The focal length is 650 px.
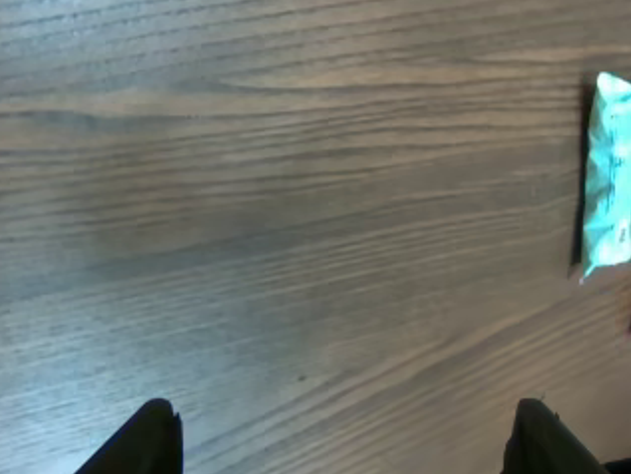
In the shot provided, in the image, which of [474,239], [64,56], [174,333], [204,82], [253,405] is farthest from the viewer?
[474,239]

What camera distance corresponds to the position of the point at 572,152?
1.260ft

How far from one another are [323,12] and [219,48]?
51 mm

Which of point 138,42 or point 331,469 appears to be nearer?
point 138,42

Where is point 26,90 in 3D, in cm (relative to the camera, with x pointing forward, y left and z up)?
(24.5, 10.9, 5.6)

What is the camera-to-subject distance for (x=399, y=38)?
1.010 feet

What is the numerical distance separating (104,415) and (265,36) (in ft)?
0.614

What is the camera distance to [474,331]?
15.58 inches

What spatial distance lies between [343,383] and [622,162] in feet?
0.678

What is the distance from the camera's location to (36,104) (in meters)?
0.248

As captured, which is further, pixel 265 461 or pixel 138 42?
pixel 265 461

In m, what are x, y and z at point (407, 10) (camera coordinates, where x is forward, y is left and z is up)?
(0.305, -0.044, 0.108)

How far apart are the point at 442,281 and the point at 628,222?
12.7cm

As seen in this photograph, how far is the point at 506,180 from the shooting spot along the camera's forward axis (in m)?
0.367

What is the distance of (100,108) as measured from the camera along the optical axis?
0.848 feet

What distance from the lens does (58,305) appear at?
27.7 cm

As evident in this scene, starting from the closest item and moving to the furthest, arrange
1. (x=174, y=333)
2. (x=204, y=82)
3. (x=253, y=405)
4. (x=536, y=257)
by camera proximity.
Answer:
(x=204, y=82) → (x=174, y=333) → (x=253, y=405) → (x=536, y=257)

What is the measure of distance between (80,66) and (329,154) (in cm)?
11.9

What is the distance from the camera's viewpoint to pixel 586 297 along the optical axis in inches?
17.06

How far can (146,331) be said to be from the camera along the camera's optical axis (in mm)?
299

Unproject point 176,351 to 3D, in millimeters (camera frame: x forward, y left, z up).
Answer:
(309, 65, -54)

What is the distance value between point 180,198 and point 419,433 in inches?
8.64

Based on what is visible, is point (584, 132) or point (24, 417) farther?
point (584, 132)
